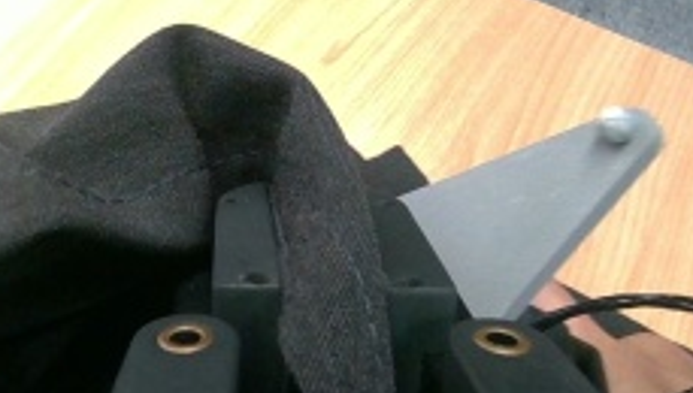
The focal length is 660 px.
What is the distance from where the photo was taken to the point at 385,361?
0.082 m

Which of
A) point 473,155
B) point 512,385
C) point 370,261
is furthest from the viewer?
point 473,155

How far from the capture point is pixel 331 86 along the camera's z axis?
0.352m

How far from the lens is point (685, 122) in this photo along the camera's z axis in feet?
1.187

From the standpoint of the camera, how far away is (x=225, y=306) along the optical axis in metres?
0.083

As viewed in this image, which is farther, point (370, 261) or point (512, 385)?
point (370, 261)

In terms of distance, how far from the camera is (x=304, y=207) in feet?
0.325

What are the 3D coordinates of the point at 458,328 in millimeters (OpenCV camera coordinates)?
(13, 16, 81)

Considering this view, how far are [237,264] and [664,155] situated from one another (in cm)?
31.1

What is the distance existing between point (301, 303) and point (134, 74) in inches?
2.29

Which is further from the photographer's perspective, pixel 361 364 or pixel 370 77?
pixel 370 77

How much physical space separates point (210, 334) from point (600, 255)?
0.268 metres

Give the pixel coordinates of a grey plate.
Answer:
[534, 207]

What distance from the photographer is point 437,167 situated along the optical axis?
33.1cm

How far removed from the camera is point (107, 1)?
1.207 feet

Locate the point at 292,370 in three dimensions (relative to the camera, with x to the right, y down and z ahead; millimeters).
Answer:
(-7, 21, 79)

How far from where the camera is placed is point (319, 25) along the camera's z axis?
1.230 feet

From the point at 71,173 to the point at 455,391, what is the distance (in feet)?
0.262
